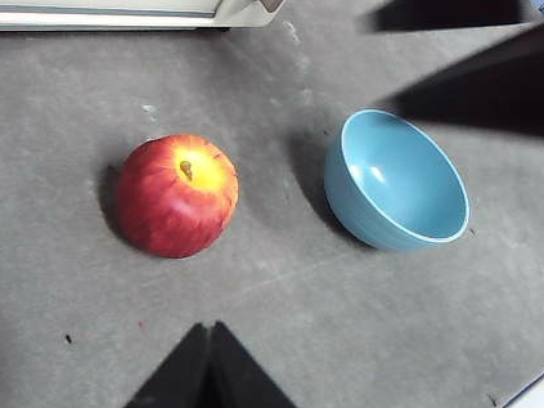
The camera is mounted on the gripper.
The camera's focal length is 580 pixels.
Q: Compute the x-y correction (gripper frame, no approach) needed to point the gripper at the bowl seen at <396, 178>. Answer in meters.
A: 0.160 right; 0.090 down
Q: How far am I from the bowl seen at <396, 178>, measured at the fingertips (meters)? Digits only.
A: 0.418
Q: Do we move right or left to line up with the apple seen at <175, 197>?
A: left
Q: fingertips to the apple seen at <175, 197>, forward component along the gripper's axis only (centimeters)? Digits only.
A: 20.9
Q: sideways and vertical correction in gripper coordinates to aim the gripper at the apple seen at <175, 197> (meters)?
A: 0.021 left; 0.046 down
